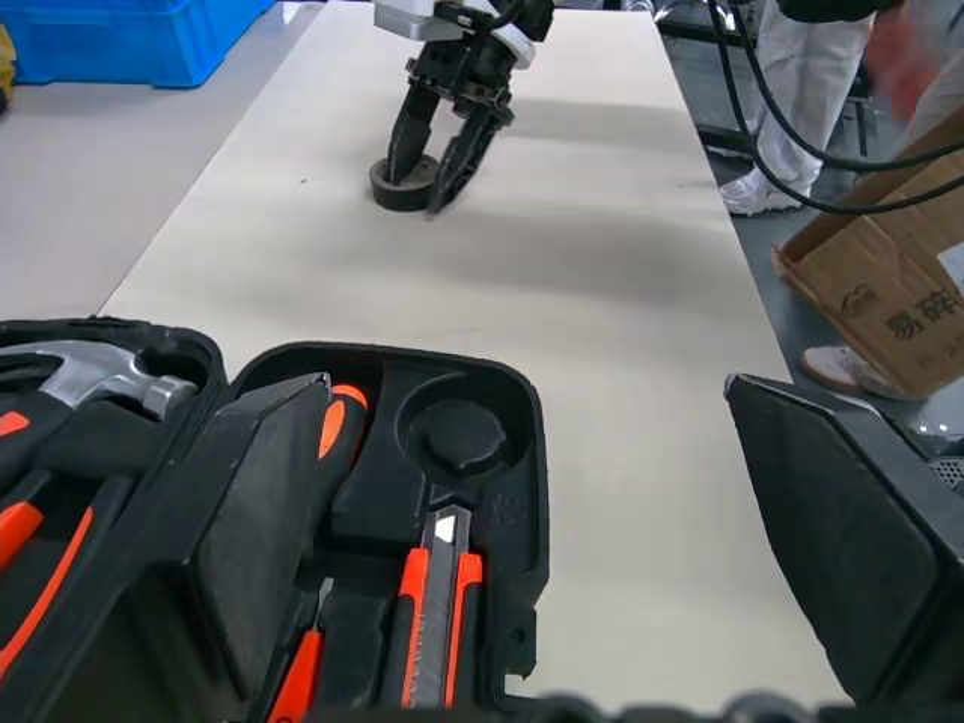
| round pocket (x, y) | (460, 439) |
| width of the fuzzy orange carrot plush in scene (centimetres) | no fuzzy orange carrot plush in this image |
